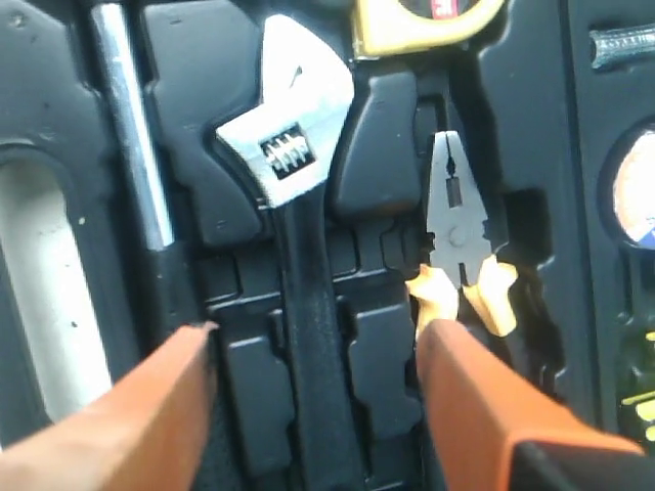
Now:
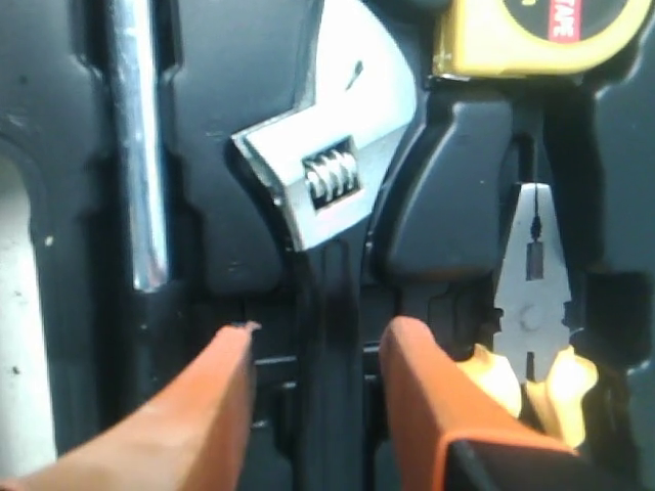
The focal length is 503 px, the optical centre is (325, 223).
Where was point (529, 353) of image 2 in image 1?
[460, 264]
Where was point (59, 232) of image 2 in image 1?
[89, 213]
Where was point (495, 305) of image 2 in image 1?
[427, 230]
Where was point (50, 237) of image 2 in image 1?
[82, 218]
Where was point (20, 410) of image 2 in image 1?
[76, 359]
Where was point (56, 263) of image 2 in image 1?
[90, 236]
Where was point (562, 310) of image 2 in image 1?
[481, 227]
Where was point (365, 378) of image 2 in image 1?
[336, 300]
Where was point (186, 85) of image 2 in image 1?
[164, 93]
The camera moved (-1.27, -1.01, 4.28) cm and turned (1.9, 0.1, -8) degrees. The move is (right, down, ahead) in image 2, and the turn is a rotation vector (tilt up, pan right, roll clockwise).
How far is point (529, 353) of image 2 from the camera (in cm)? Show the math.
Same point in image 1: (460, 264)
Lens distortion: small
Without the rotation = (460, 264) rotated by (-1.9, -0.1, 8) degrees = (451, 299)
Shift in x = 451 - 529 = -78 px
Pixels from centre = 451 - 325 = 126 px
Depth = (focal length · move right - pixels from centre · move ahead) / shift = (503 · (-1.27) - 126 · 4.28) / (-78) = (-638.81 - 539.28) / (-78) = -1178.09 / (-78) = 15.1 cm
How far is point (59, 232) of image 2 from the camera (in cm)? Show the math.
Same point in image 1: (89, 213)
Lens distortion: small
Without the rotation = (89, 213) rotated by (-1.9, -0.1, 8) degrees = (91, 197)
Shift in y = 197 - 232 = -35 px
Pixels from centre = 197 - 223 = -26 px
Depth = (focal length · move down - pixels from centre · move ahead) / shift = (503 · (-1.01) - (-26) · 4.28) / (-35) = (-508.03 - (-111.28)) / (-35) = -396.75 / (-35) = 11.3 cm
